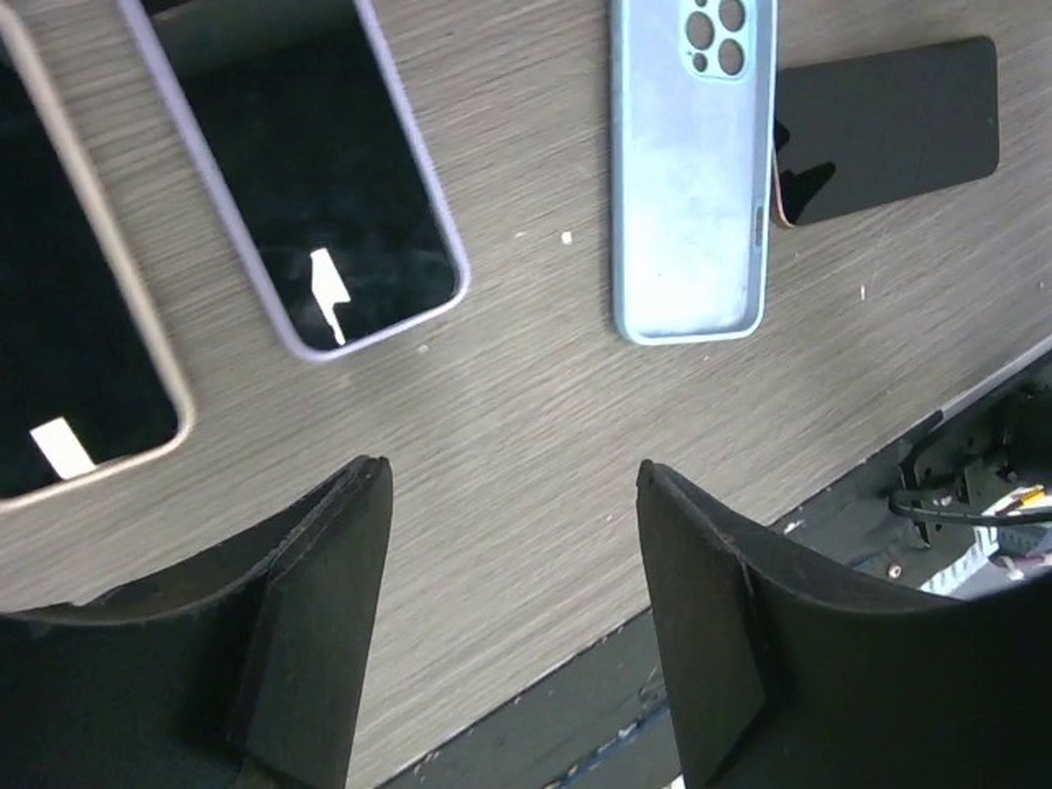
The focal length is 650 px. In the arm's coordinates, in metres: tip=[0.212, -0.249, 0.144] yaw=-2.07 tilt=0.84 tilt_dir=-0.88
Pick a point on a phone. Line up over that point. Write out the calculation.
Phone: pixel (283, 94)
Going straight down, the gripper lands at: (395, 407)
Gap right in the picture ~ -0.040 m
Gap up in the picture ~ 0.114 m
Picture right, in the arm's axes = (cos(yaw), sin(yaw)) = (cos(-2.07), sin(-2.07)) = (-0.479, -0.878)
Picture up, in the arm's axes = (-sin(yaw), cos(yaw)) = (0.878, -0.479)
Move = gap right * picture right + gap up * picture up = -0.040 * (-0.479, -0.878) + 0.114 * (0.878, -0.479) = (0.119, -0.019) m
Target = tip + move = (0.212, -0.249) + (0.119, -0.019) = (0.331, -0.268) m
Length of the move = sqrt(0.119**2 + (-0.019)**2) = 0.121 m
Already lined up (within 0.02 m)? 0.121 >= 0.02, so no
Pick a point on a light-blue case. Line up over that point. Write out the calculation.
Light-blue case: pixel (692, 119)
Going straight down, the gripper lands at: (395, 407)
Gap right in the picture ~ 0.137 m
Gap up in the picture ~ 0.128 m
Picture right, in the arm's axes = (cos(yaw), sin(yaw)) = (cos(-2.07), sin(-2.07)) = (-0.479, -0.878)
Picture up, in the arm's axes = (-sin(yaw), cos(yaw)) = (0.878, -0.479)
Move = gap right * picture right + gap up * picture up = 0.137 * (-0.479, -0.878) + 0.128 * (0.878, -0.479) = (0.047, -0.182) m
Target = tip + move = (0.212, -0.249) + (0.047, -0.182) = (0.259, -0.431) m
Length of the move = sqrt(0.047**2 + (-0.182)**2) = 0.188 m
Already lined up (within 0.02 m)? 0.188 >= 0.02, so no
